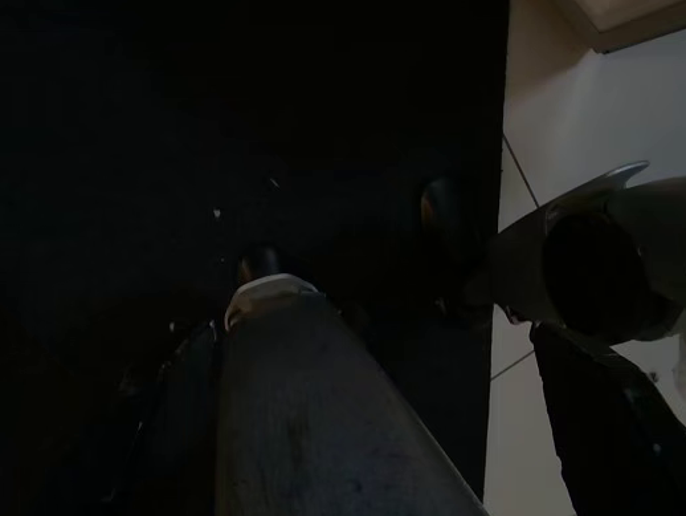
Pixel x=546, y=364 and pixel x=678, y=486 differ in depth, and the closer of them is pixel x=678, y=486.
Pixel x=684, y=429 and pixel x=363, y=441 differ in depth, and the closer of them is pixel x=684, y=429.
Pixel x=678, y=261 and pixel x=158, y=458 differ in depth, and the closer of them is pixel x=158, y=458.
The vector from pixel x=158, y=458 to pixel x=678, y=261 has a length of 25.0 centimetres.
